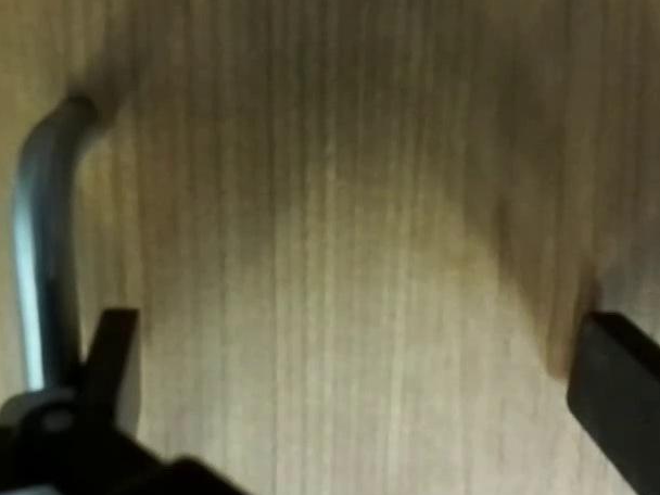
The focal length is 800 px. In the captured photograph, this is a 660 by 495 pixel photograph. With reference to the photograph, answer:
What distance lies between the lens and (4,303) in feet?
0.49

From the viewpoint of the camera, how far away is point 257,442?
0.533 feet

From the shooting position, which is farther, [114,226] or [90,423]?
[114,226]

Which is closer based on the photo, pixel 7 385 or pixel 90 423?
pixel 90 423

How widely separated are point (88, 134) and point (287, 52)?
0.04 m

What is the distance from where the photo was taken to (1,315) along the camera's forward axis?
14.9 centimetres

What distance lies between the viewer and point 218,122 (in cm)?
14.2

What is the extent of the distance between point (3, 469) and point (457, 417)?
92 mm

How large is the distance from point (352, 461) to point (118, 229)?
68mm

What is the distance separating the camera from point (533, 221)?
15.2 cm

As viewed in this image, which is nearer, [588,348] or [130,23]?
[130,23]

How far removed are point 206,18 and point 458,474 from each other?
0.338ft

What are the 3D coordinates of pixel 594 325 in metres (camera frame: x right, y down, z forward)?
(0.049, 0.015, 0.158)

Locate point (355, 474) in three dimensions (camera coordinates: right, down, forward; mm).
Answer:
(5, 47, 167)

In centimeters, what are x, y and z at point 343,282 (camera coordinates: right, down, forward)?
(0.2, 0.7, 15.3)

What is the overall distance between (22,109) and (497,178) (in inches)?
3.41

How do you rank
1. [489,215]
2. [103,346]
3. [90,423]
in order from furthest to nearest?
[489,215] → [103,346] → [90,423]

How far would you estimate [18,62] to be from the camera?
13.5 cm

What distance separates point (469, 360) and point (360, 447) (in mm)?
28

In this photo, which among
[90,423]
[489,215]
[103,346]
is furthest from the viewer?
[489,215]

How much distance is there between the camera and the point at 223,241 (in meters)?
0.15

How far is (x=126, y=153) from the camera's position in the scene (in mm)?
142

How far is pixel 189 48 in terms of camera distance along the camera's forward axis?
13.7cm
